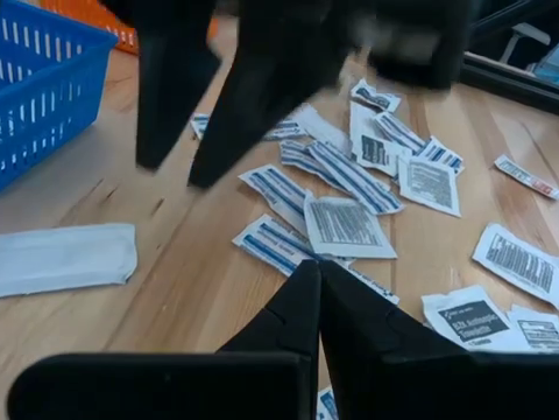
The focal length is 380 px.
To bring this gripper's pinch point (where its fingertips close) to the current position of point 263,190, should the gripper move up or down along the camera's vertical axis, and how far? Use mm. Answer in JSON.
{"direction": "up", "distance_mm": 32}

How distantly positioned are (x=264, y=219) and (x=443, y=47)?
0.130 meters

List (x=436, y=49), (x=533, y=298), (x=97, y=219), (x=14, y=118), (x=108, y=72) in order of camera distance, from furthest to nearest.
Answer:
(x=108, y=72) → (x=533, y=298) → (x=97, y=219) → (x=14, y=118) → (x=436, y=49)

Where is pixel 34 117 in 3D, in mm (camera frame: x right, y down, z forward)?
(-122, -46, 189)

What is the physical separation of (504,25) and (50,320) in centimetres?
55.9

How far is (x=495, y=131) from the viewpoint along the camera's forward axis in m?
0.417

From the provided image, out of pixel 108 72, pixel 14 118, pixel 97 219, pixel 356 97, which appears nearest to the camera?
pixel 14 118

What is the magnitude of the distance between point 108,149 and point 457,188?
26.2cm

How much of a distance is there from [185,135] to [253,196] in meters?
0.075

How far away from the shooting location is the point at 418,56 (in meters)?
0.144

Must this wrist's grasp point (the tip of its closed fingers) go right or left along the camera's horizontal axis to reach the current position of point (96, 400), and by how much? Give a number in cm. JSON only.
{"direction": "left", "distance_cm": 3.0}

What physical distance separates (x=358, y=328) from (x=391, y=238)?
0.182m

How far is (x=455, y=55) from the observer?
0.133 meters

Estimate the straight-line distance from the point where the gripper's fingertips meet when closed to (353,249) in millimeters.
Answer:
117

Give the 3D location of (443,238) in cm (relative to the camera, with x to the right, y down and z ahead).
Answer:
(11.1, 1.9, 25.2)

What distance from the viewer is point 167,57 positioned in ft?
0.483

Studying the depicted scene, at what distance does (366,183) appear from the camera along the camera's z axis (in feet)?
0.907

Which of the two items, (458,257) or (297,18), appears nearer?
(297,18)

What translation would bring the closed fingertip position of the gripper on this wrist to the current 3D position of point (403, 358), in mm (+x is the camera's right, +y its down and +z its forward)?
(6, 2, -54)

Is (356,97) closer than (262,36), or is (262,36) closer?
(262,36)

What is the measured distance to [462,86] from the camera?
1.658 feet

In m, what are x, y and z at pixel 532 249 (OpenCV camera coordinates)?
(0.181, 0.028, 0.264)

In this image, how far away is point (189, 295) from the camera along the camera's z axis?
0.579 feet

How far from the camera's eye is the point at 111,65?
1.052 feet

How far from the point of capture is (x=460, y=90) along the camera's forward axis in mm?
492

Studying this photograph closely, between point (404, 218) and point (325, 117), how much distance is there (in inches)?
5.18

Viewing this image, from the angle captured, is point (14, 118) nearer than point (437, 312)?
Yes
